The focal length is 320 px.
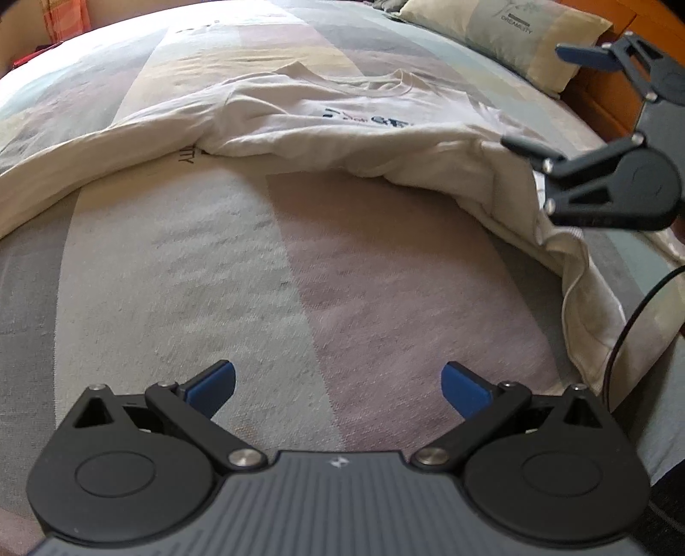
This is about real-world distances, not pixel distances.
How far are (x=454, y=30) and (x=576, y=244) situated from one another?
944 millimetres

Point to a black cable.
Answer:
(629, 324)

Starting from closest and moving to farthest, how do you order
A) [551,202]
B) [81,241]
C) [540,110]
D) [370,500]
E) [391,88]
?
[370,500]
[551,202]
[81,241]
[391,88]
[540,110]

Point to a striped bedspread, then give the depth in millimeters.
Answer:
(213, 278), 189 millimeters

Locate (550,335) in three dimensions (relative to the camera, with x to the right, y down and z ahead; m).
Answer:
(0.166, 0.037, 0.211)

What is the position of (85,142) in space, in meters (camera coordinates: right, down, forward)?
(-0.226, -0.130, 0.192)

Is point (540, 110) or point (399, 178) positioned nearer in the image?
point (399, 178)

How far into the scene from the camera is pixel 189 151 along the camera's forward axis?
249mm

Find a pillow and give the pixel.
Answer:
(505, 34)

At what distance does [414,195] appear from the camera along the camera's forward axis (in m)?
0.263

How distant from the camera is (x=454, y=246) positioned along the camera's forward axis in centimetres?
23.9

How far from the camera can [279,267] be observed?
20.0cm

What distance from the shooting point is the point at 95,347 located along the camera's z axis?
0.497ft

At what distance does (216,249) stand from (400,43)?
2.222ft

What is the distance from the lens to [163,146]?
0.232m

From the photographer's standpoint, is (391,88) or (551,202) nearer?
(551,202)

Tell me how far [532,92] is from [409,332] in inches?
31.28

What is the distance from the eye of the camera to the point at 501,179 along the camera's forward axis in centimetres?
21.9

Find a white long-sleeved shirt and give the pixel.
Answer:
(342, 124)

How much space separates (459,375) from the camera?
0.389 ft

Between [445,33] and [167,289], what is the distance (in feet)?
3.556
